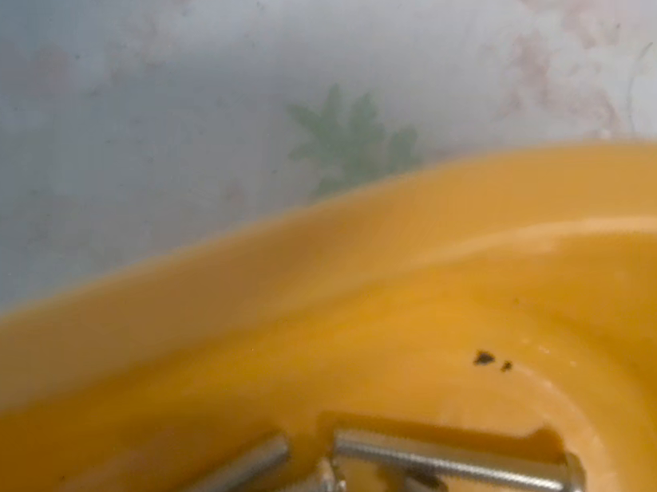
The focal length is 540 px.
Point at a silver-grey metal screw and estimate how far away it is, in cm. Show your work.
Location: (557, 481)
Endpoints: (346, 429), (584, 486)
Size in the image = sqrt((584 - 346)^2 + (486 - 429)^2) = 245 px
True size ≈ 4.0 cm
Distance = focal length * true size / size in the image = 540 * 4.0 / 245 = 8.8 cm
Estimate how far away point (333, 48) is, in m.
0.092
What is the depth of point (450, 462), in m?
0.088
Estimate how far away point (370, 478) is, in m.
0.090
